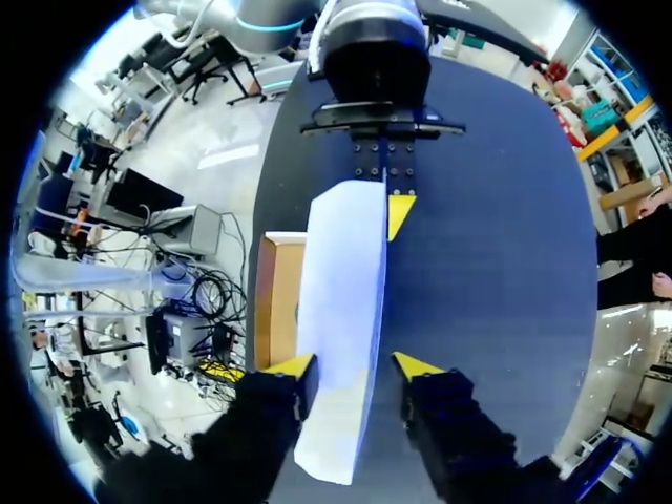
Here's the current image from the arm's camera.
Question: Compute the depth of the surface at 362,368 in camera coordinates.
Answer: Roughly 12.4 centimeters from the viewpoint.

Question: Camera-to-surface at 397,322 range?
Answer: The depth is 27.9 centimeters.

Question: Is it the surface at 231,118 or the surface at 492,281 that's closer to the camera?
Answer: The nearer one is the surface at 492,281.

Question: Work out how far the surface at 231,118 is from the surface at 362,368.
Answer: Just about 193.3 centimeters.

Question: How much more distant from the viewpoint is the surface at 319,159 than the surface at 324,211?
Answer: 17.6 centimeters.

Question: Taking depth into account, what's the distance between the surface at 324,211 and the surface at 332,265?
Answer: roughly 3.4 centimeters

